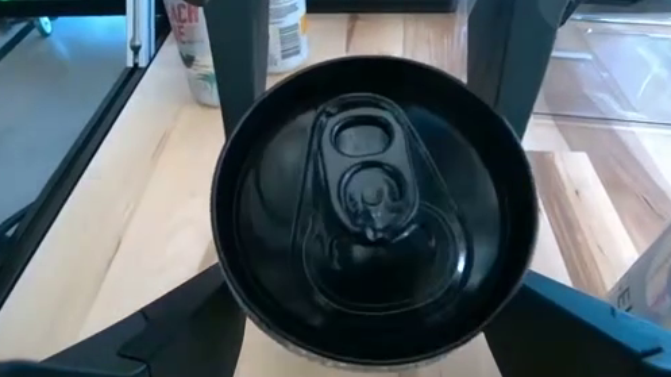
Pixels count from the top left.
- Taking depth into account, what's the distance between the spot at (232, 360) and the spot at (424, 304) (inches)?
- That's roughly 1.6 in.
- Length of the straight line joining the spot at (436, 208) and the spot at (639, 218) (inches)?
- I get 9.9 in.
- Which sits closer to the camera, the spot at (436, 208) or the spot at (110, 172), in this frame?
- It's the spot at (436, 208).
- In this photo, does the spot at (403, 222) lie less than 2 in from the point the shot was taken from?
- No.
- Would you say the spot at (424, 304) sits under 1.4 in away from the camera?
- No.
